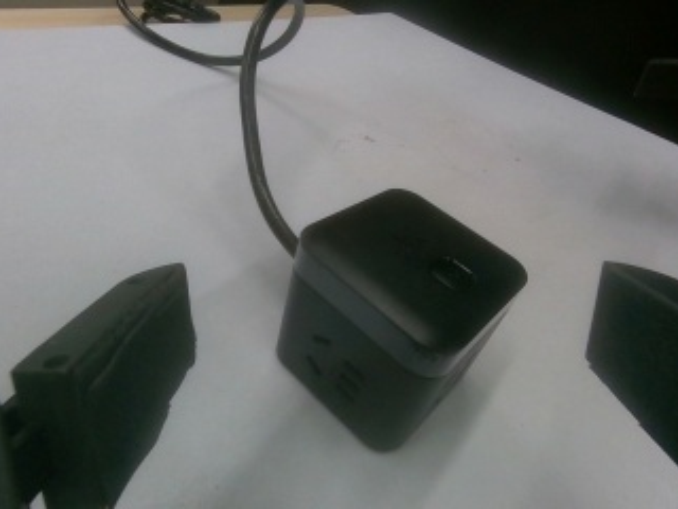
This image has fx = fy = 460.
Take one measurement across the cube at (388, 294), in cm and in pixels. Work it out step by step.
Real size ~ 7.8 cm
Endpoints: (319, 399), (444, 212)
Size in pixels = sqrt((444 - 319)**2 + (399 - 212)**2) = 225 px
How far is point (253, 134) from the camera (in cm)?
20.8
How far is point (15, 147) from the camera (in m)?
0.23
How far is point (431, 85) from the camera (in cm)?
44.2
